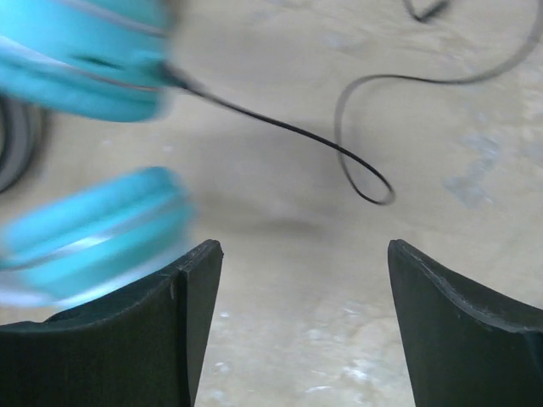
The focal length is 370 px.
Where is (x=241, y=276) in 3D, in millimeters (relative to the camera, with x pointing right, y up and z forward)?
(-26, -65, 328)

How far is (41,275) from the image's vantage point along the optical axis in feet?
0.581

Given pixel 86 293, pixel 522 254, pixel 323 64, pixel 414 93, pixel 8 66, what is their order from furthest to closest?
pixel 323 64
pixel 414 93
pixel 522 254
pixel 86 293
pixel 8 66

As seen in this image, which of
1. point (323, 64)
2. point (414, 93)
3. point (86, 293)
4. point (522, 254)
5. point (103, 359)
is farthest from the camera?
point (323, 64)

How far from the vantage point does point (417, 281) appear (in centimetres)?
10.7

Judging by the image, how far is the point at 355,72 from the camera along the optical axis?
31.6 centimetres

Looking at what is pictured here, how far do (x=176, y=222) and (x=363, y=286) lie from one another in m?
0.173

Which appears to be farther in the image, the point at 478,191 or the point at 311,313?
the point at 311,313

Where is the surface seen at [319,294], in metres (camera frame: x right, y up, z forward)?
(0.040, -0.076, 0.304)

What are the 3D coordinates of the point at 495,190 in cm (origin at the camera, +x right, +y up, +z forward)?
(17.4, 1.0, 26.9)

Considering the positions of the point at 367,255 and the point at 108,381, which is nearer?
the point at 108,381

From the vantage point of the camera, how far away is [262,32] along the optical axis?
349 millimetres

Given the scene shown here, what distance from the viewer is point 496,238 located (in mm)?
265

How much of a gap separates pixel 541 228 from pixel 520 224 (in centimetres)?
1.5

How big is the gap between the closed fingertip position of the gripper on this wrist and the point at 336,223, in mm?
163

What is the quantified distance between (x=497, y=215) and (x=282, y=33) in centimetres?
24.5

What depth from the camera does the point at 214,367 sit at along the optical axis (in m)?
0.326

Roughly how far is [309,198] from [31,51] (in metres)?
0.220

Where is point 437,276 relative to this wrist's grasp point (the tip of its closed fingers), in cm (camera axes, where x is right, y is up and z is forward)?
(3.2, -0.3, -5.2)

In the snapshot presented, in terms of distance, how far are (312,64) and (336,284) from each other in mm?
194

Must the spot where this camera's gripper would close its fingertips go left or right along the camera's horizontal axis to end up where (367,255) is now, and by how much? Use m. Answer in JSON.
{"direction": "right", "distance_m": 0.066}

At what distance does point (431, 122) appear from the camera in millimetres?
291

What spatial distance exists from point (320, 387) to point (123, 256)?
203mm

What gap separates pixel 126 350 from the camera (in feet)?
0.247

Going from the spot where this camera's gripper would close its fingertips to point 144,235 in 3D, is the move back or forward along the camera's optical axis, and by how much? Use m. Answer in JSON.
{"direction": "forward", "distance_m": 0.029}

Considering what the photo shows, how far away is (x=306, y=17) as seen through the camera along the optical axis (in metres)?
0.337

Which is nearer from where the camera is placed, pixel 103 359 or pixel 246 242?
pixel 103 359
